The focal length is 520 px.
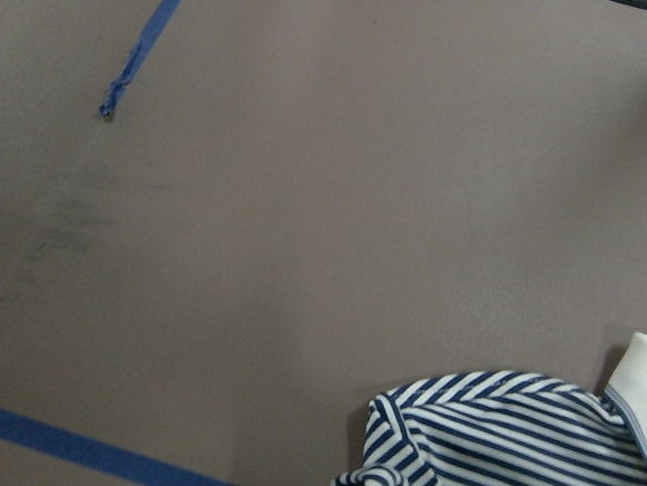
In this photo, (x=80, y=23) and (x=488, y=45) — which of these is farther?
(x=488, y=45)

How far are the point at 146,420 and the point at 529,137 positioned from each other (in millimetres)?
270

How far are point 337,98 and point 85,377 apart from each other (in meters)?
0.200

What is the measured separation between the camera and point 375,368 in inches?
9.65

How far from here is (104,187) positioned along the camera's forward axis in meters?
0.256

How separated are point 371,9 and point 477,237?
6.83 inches

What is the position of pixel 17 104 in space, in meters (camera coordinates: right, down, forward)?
(-0.157, -0.071, 0.266)

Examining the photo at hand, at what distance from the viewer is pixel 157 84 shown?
28.7 cm

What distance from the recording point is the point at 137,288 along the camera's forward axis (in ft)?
0.784

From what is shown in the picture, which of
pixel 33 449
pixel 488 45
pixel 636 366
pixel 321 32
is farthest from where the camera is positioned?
pixel 488 45

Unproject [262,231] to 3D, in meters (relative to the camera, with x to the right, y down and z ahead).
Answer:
(-0.031, -0.006, 0.263)

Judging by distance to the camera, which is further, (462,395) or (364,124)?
(364,124)

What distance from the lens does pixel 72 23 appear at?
293 mm

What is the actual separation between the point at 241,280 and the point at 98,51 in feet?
0.513

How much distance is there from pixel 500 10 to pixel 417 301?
0.787 feet

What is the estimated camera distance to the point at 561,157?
32.4cm

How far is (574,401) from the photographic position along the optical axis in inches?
9.85

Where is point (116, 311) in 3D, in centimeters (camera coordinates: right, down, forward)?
(-9.2, 3.1, 23.3)

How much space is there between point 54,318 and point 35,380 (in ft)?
0.088

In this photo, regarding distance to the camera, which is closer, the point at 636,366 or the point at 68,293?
the point at 68,293

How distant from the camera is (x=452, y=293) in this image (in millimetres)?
269

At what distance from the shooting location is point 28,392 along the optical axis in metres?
0.212

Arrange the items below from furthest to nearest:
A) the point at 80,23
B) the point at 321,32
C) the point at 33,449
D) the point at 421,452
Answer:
the point at 321,32 > the point at 80,23 > the point at 421,452 > the point at 33,449
